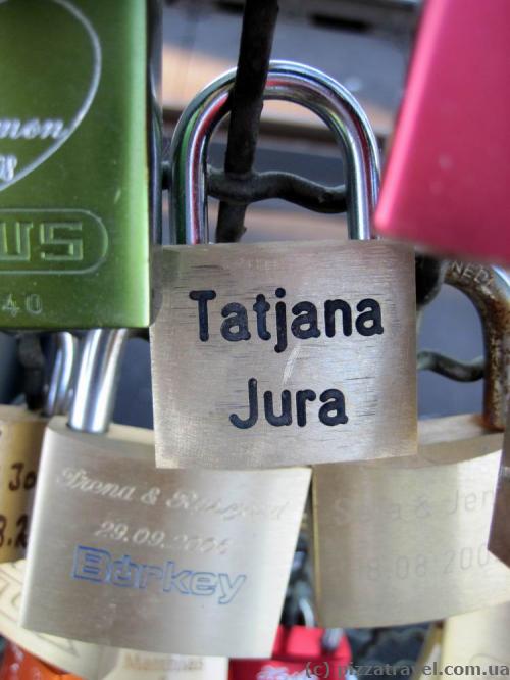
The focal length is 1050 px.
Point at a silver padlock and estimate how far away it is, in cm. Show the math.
Pixel: (283, 317)
Endpoints: (279, 62), (283, 464)
Apparent size = √((283 - 279)² + (464 - 62)²) = 402 px
Actual size ≈ 6.1 cm
Depth = focal length · actual size / apparent size = 1050 · 6.1 / 402 = 15.9 cm
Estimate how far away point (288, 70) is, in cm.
16.3
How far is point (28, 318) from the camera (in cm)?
14.7
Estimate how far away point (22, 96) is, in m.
0.143
